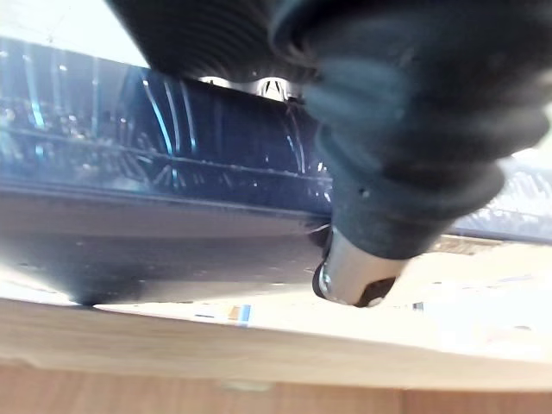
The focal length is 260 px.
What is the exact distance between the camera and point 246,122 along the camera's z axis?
0.276 ft

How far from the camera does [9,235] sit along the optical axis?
0.279 feet

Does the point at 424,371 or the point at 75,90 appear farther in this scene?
the point at 424,371

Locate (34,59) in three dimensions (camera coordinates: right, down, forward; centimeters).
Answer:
(-6.8, -4.2, 7.0)

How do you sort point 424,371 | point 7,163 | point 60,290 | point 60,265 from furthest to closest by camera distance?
point 424,371, point 60,290, point 60,265, point 7,163

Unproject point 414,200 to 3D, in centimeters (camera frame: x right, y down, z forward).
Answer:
(3.1, -0.3, 6.2)

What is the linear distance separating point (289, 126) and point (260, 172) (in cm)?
1.8

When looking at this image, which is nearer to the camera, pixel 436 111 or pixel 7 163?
pixel 436 111

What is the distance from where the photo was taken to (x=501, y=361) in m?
0.18

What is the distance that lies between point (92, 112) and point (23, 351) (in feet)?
0.36

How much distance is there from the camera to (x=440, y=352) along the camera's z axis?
0.17 metres

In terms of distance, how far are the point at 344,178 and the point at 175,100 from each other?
0.06m

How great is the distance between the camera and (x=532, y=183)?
0.12 m

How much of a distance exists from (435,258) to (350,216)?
0.294 feet

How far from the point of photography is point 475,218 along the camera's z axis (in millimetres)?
110

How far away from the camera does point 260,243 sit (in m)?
0.10

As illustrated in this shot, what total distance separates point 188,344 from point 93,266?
0.07 meters

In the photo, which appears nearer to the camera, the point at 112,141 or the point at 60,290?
the point at 112,141

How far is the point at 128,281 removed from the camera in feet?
0.42

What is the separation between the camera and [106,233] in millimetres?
87

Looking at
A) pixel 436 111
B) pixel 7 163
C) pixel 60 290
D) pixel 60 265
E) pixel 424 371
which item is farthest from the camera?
pixel 424 371

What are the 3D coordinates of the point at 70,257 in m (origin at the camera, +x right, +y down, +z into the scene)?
(-0.083, 0.017, 0.102)

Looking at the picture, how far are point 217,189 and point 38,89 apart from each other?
5.4 centimetres
